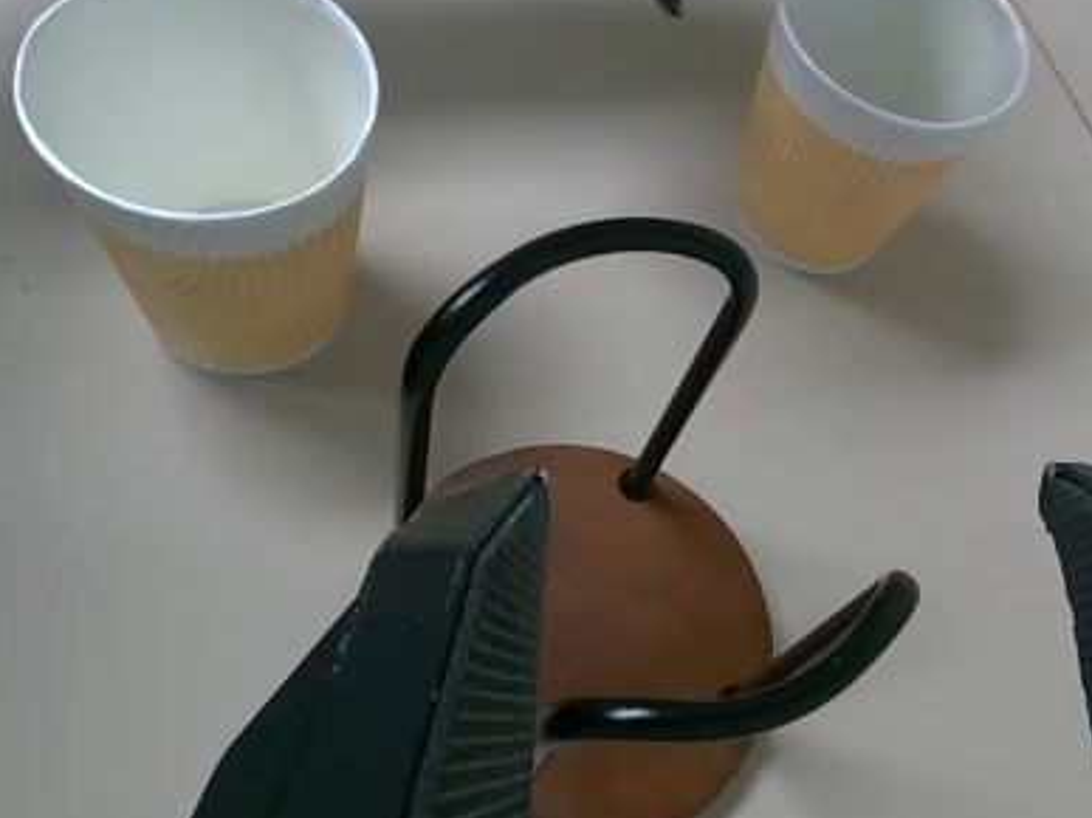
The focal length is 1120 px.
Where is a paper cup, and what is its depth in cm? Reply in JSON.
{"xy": [196, 91], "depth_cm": 28.4}
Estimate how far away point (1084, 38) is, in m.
0.455
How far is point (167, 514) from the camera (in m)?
0.284
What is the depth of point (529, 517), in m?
0.093
